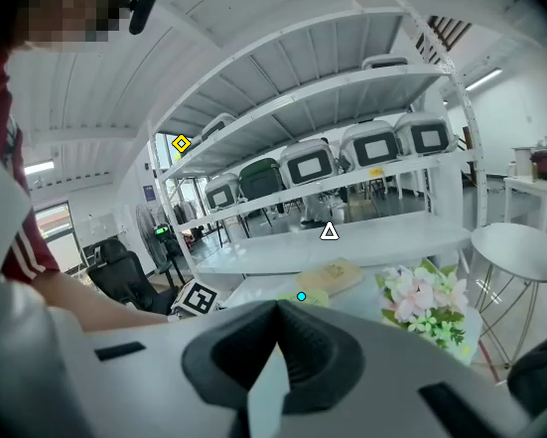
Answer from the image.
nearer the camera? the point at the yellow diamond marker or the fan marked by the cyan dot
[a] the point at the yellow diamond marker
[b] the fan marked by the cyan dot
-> [b]
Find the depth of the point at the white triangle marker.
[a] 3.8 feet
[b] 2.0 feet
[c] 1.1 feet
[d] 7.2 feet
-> [a]
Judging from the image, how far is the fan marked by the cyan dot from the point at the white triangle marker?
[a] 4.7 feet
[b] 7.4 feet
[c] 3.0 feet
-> [c]
